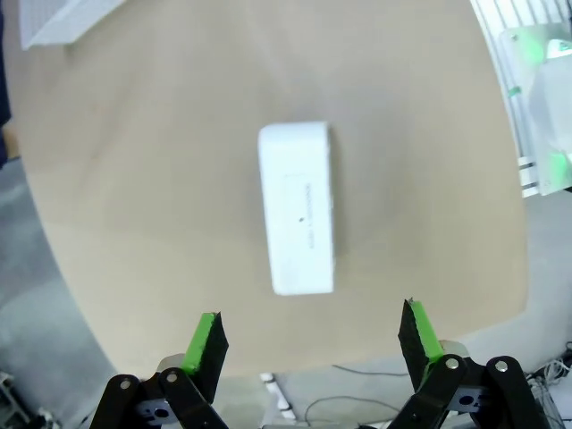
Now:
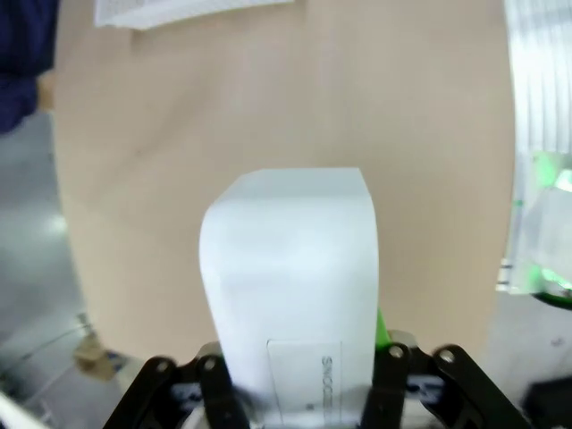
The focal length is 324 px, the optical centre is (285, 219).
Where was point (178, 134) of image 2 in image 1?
[123, 120]
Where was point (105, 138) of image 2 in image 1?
[64, 152]
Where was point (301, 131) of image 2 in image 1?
[235, 69]
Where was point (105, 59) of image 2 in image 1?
[48, 80]
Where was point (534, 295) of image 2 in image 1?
[569, 189]
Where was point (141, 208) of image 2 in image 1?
[111, 208]
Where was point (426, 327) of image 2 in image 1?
[453, 249]
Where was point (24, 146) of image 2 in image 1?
[32, 213]
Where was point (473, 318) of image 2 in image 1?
[505, 223]
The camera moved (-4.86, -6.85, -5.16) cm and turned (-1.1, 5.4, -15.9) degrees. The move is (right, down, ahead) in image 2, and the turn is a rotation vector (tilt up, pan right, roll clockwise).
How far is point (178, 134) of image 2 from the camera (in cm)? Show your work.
Same point in image 1: (123, 120)
Lens distortion: too large to triangulate
Depth ~ 35.2 cm
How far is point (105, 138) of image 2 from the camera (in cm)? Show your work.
Same point in image 1: (64, 152)
Lens distortion: too large to triangulate
Depth ~ 37.1 cm
